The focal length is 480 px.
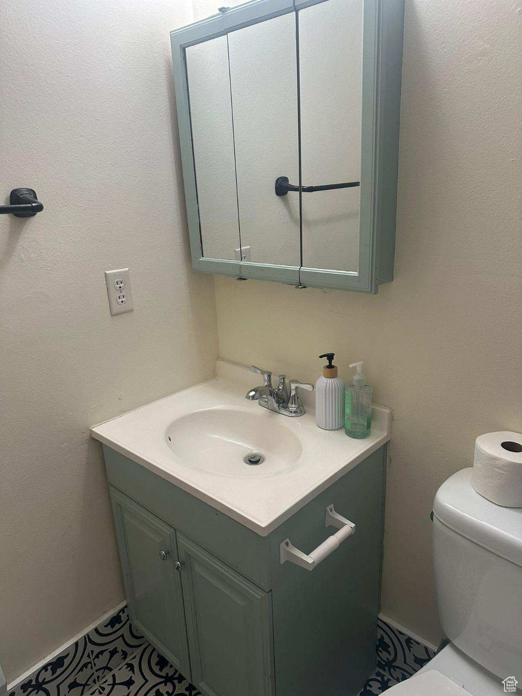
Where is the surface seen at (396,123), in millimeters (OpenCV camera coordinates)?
(307, -507, 1082)

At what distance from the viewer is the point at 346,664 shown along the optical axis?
133 centimetres

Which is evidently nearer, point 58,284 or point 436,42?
point 436,42

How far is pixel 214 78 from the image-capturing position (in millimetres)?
1306

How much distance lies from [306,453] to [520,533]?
0.49m

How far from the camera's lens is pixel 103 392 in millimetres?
1404

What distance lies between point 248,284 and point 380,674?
1263mm

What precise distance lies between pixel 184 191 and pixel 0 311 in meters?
0.65

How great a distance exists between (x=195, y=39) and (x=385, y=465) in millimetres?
1273

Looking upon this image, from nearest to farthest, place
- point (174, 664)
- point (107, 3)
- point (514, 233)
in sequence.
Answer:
point (514, 233) → point (107, 3) → point (174, 664)

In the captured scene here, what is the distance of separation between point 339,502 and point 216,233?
841 millimetres

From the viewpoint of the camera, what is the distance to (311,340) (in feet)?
4.68

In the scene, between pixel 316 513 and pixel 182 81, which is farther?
pixel 182 81

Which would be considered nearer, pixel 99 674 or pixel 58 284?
pixel 58 284

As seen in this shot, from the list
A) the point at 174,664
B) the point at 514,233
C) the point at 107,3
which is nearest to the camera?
the point at 514,233

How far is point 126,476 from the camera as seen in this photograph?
135 cm

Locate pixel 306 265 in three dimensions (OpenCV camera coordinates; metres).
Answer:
(0.12, -0.22, 1.24)

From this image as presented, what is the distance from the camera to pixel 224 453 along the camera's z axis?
1427 millimetres

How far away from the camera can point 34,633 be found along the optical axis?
1369 mm

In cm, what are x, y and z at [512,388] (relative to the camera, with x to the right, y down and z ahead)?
(56, 9, 107)

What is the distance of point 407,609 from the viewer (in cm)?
143

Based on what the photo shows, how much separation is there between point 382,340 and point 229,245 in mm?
527

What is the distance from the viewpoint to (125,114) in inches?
51.1
